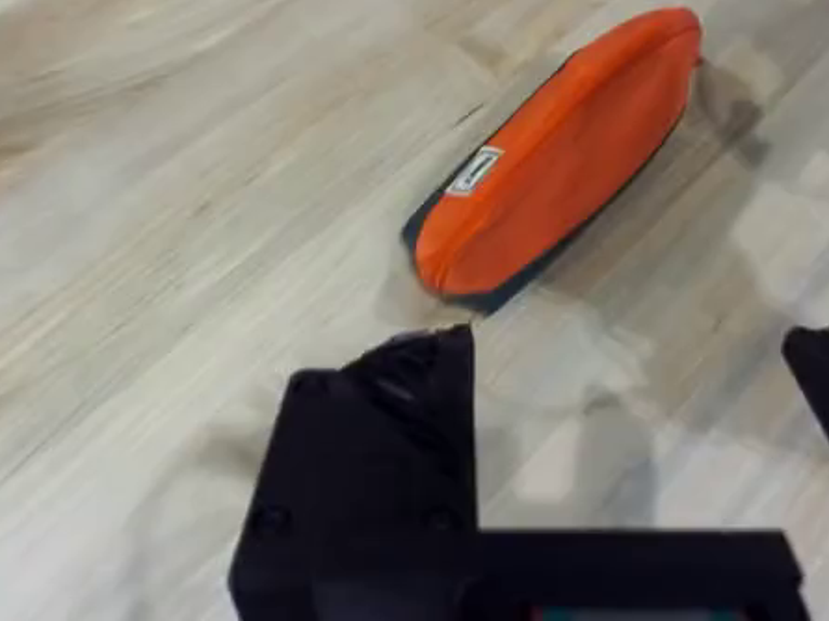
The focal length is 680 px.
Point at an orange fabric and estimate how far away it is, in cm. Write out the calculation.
Position in the image: (588, 127)
Edge pixels: (431, 287), (697, 20)
Apparent size = sqrt((697 - 431)**2 + (287 - 20)**2) = 377 px
Real size ~ 22.3 cm
Depth = focal length * real size / apparent size = 680 * 22.3 / 377 = 40.2 cm
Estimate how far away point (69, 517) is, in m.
0.34
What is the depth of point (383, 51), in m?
0.45
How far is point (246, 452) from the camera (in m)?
0.37
